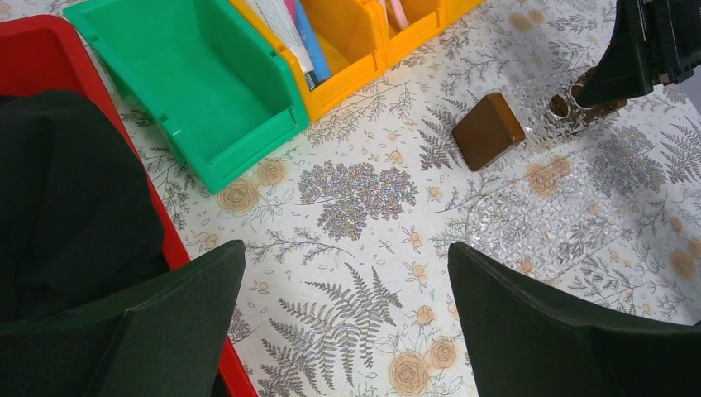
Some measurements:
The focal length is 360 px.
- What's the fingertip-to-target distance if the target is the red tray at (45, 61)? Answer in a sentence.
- Distance from the claw tips to the red tray at (45, 61) is estimated at 0.324 metres.
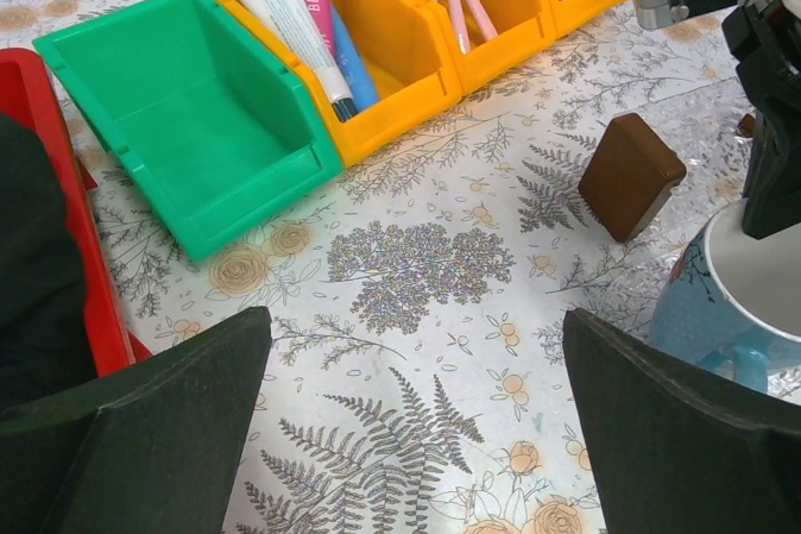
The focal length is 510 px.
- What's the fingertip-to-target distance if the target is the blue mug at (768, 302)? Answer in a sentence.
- Distance from the claw tips to the blue mug at (768, 302) is estimated at 0.246 metres.
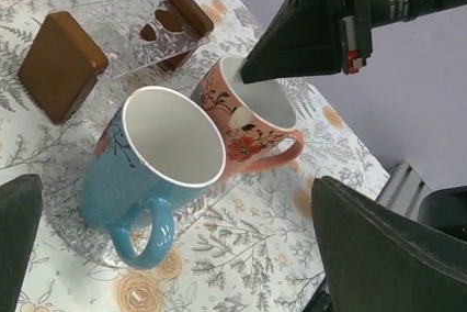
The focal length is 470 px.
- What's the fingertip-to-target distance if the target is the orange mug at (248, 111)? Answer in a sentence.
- Distance from the claw tips to the orange mug at (248, 111) is estimated at 0.212 metres.
